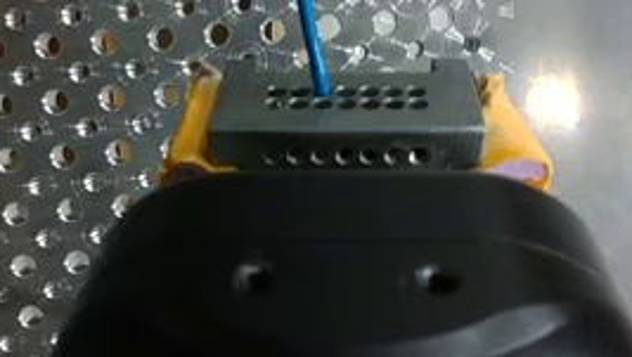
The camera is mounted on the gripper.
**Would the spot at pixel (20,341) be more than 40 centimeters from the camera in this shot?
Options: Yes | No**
No

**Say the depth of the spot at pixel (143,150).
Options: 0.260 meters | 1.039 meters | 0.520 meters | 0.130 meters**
0.260 meters

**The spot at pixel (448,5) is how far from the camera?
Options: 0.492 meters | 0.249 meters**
0.249 meters

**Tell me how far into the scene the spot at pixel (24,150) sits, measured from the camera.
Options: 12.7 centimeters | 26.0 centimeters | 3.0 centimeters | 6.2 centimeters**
26.0 centimeters

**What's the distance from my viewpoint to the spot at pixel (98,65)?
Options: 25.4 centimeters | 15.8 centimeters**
25.4 centimeters

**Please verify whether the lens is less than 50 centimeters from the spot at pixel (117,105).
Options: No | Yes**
Yes

